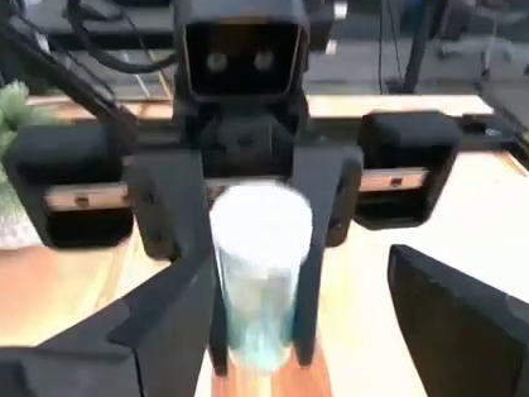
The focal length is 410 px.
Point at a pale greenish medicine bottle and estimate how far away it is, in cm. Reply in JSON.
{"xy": [261, 215], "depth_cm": 11.0}
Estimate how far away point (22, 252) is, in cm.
38.6
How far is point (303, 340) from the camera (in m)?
0.127
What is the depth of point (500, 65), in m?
3.173
